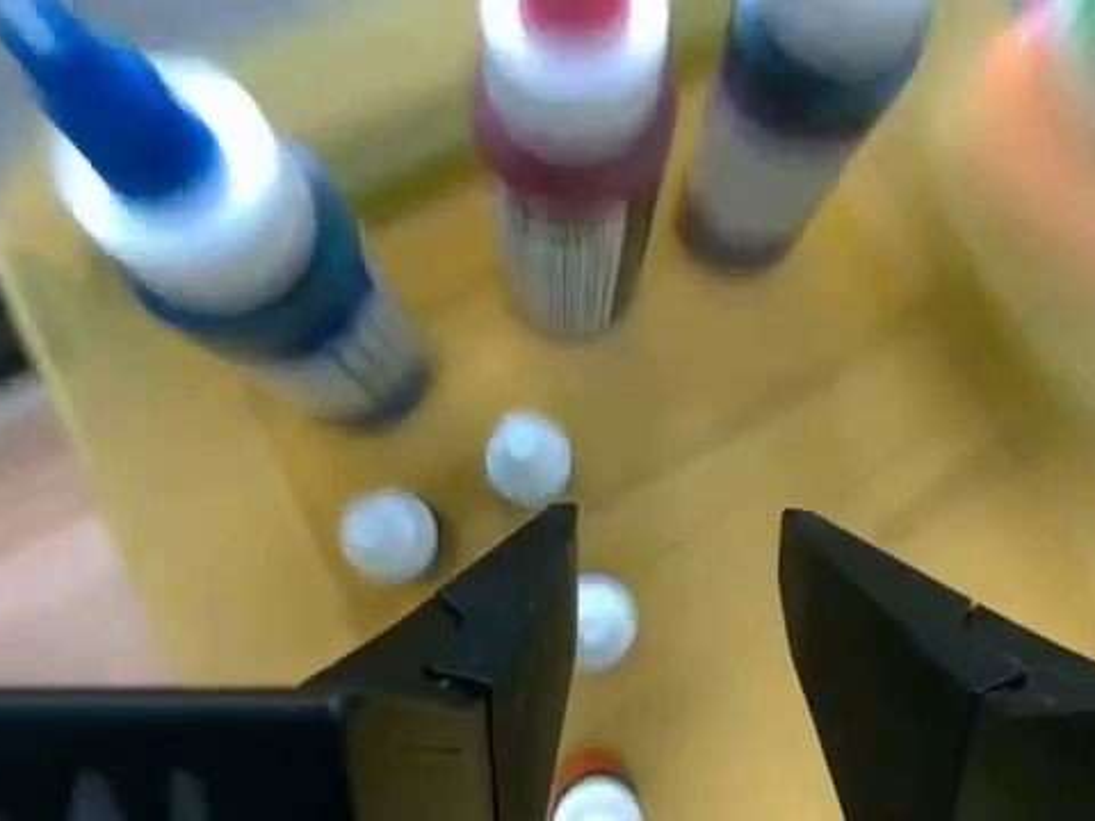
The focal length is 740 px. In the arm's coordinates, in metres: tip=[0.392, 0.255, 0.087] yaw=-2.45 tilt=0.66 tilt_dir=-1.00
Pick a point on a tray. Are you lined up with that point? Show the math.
Tray: at (849, 388)
Going straight down, the gripper lands at: (641, 587)
Gap right in the picture: about 0.055 m
Gap up in the picture: about 0.051 m
Picture right, in the arm's axes = (cos(yaw), sin(yaw)) = (cos(-2.45), sin(-2.45)) = (-0.770, -0.638)
Picture up, in the arm's axes = (-sin(yaw), cos(yaw)) = (0.638, -0.770)
Move = gap right * picture right + gap up * picture up = 0.055 * (-0.770, -0.638) + 0.051 * (0.638, -0.770) = (-0.010, -0.074) m
Target = tip + move = (0.392, 0.255) + (-0.010, -0.074) = (0.382, 0.181) m
Distance to move = sqrt((-0.010)^2 + (-0.074)^2) = 0.075 m
Lined up (within 0.02 m)? 0.075 >= 0.02, so no
